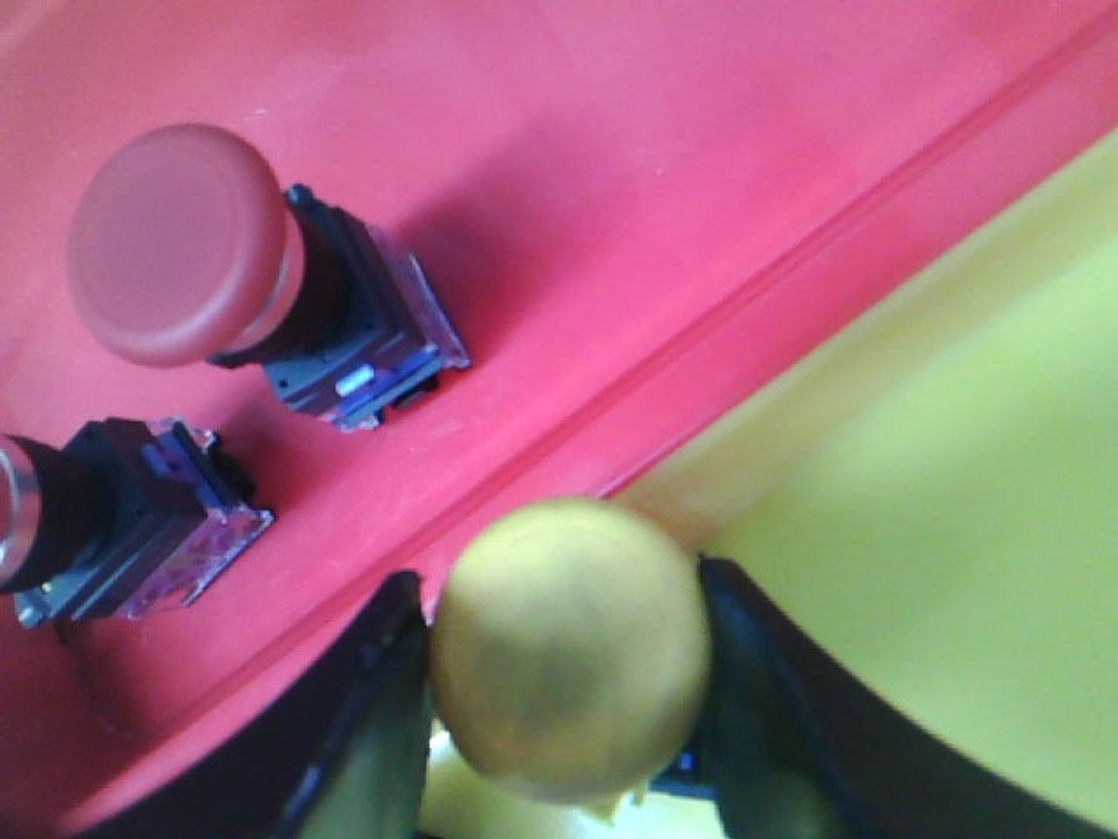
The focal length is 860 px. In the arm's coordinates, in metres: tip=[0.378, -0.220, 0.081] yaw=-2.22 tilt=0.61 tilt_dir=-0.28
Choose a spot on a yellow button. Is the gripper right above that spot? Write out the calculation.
Yellow button: at (568, 647)
Going straight down, the gripper lands at: (575, 635)
Offset right in the picture ≈ 0.004 m
Offset up in the picture ≈ 0.000 m
Picture right, in the arm's axes = (cos(yaw), sin(yaw)) = (cos(-2.22), sin(-2.22)) = (-0.605, -0.797)
Picture up, in the arm's axes = (-sin(yaw), cos(yaw)) = (0.797, -0.605)
Move = offset right * picture right + offset up * picture up = 0.004 * (-0.605, -0.797) + 0.000 * (0.797, -0.605) = (-0.002, -0.003) m
Goal = tip + move = (0.378, -0.220) + (-0.002, -0.003) = (0.376, -0.223) m
Length of the move = sqrt((-0.002)^2 + (-0.003)^2) = 0.004 m
Lined up (within 0.02 m)? 0.004 < 0.02, so yes
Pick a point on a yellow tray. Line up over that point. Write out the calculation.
Yellow tray: at (945, 488)
Going straight down, the gripper lands at: (575, 635)
Offset right in the picture ≈ 0.059 m
Offset up in the picture ≈ 0.023 m
Picture right, in the arm's axes = (cos(yaw), sin(yaw)) = (cos(-2.22), sin(-2.22)) = (-0.605, -0.797)
Picture up, in the arm's axes = (-sin(yaw), cos(yaw)) = (0.797, -0.605)
Move = offset right * picture right + offset up * picture up = 0.059 * (-0.605, -0.797) + 0.023 * (0.797, -0.605) = (-0.017, -0.061) m
Goal = tip + move = (0.378, -0.220) + (-0.017, -0.061) = (0.361, -0.281) m
Length of the move = sqrt((-0.017)^2 + (-0.061)^2) = 0.063 m
Already lined up (within 0.02 m)? 0.063 >= 0.02, so no
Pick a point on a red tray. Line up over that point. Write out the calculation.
Red tray: at (524, 175)
Going straight down, the gripper lands at: (575, 635)
Offset right in the picture ≈ -0.024 m
Offset up in the picture ≈ 0.100 m
Picture right, in the arm's axes = (cos(yaw), sin(yaw)) = (cos(-2.22), sin(-2.22)) = (-0.605, -0.797)
Picture up, in the arm's axes = (-sin(yaw), cos(yaw)) = (0.797, -0.605)
Move = offset right * picture right + offset up * picture up = -0.024 * (-0.605, -0.797) + 0.100 * (0.797, -0.605) = (0.094, -0.041) m
Goal = tip + move = (0.378, -0.220) + (0.094, -0.041) = (0.472, -0.261) m
Length of the move = sqrt(0.094^2 + (-0.041)^2) = 0.103 m
Already lined up (within 0.02 m)? 0.103 >= 0.02, so no
